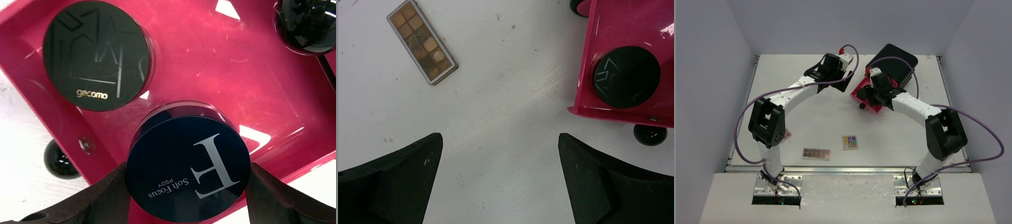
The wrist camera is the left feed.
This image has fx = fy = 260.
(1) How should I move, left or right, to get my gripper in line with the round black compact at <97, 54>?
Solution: Left
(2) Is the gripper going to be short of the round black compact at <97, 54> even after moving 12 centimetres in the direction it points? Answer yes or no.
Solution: No
